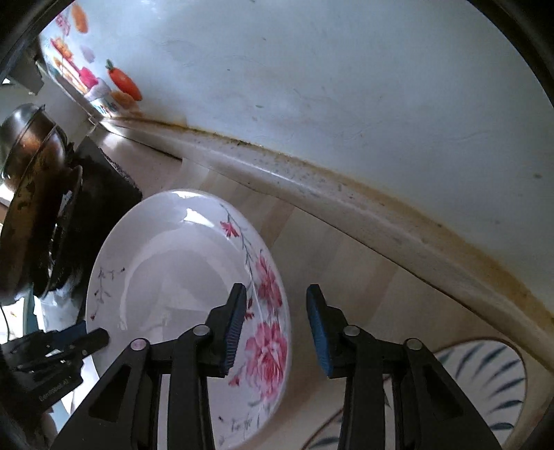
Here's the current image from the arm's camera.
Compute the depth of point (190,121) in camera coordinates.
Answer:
14.5 cm
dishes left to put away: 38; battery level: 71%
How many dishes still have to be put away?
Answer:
38 dishes
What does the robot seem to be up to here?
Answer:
It seems to be reaching to pick up or put down a plate with its gripper.
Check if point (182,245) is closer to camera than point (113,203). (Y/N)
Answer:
Y
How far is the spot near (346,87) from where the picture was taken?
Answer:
5.5 cm
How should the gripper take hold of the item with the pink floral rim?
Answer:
Grip it gently but firmly by the rim, since it could chip or break if dropped.
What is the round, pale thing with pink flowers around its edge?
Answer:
It is a plate with a floral border.
